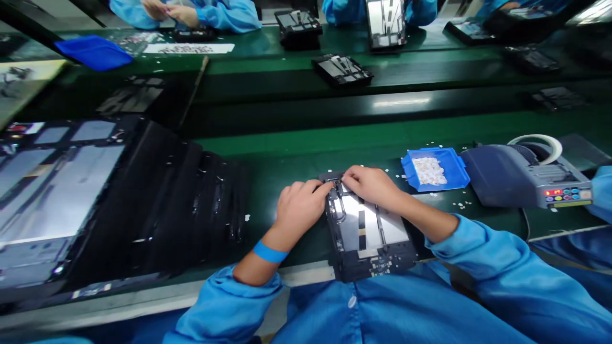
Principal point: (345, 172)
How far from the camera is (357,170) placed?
30.9 centimetres

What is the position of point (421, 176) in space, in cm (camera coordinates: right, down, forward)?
(20.8, 1.6, 41.7)

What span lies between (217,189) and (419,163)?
48.4 cm

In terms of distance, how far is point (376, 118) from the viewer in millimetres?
651

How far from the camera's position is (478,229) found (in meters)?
0.24

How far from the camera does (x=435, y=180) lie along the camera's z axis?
16.39 inches

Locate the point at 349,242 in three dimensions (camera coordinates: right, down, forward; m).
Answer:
(0.008, 0.184, 0.301)

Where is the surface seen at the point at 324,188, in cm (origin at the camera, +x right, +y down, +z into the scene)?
(-4.3, 4.5, 30.8)

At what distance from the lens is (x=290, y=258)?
0.32 meters

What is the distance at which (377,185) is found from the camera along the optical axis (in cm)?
27.8

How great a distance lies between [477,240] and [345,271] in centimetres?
23.5

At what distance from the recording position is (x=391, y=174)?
0.42m

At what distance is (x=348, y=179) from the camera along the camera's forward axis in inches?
12.63

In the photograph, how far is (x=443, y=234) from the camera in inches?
10.04
